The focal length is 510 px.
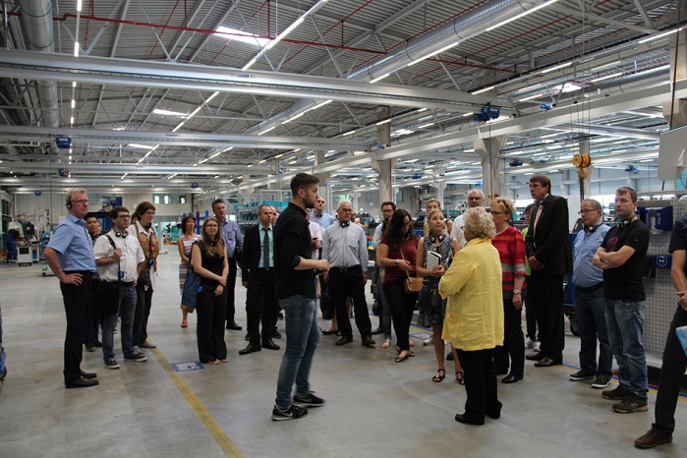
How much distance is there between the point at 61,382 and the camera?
4746 mm

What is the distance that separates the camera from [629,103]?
30.5ft

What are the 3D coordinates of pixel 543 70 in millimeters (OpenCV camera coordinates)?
(4029, -3190, 10156)

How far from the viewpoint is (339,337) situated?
639 centimetres

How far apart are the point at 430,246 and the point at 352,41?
684cm

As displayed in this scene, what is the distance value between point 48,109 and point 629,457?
13.0 meters

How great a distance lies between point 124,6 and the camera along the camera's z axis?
8.32 m

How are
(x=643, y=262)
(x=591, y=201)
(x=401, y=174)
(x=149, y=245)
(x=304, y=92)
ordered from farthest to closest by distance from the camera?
(x=401, y=174)
(x=304, y=92)
(x=149, y=245)
(x=591, y=201)
(x=643, y=262)

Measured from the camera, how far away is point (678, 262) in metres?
3.12

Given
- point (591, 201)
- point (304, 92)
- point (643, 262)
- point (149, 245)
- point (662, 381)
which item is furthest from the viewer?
point (304, 92)

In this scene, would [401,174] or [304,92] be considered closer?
[304,92]

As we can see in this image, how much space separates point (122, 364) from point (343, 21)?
6.94 m

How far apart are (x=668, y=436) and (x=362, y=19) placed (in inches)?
322

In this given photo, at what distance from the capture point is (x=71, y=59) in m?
7.74

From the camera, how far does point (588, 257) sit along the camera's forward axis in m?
4.41

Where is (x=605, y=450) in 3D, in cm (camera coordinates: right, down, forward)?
(161, 136, 310)

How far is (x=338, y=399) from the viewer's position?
4113 mm

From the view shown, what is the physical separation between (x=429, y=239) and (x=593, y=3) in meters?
5.39

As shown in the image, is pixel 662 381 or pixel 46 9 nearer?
pixel 662 381

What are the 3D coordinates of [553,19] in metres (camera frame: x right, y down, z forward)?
(3.77, -3.76, 9.06)

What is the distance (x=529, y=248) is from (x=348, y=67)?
26.8ft

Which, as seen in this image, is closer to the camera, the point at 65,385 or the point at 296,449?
the point at 296,449

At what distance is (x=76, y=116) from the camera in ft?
53.2
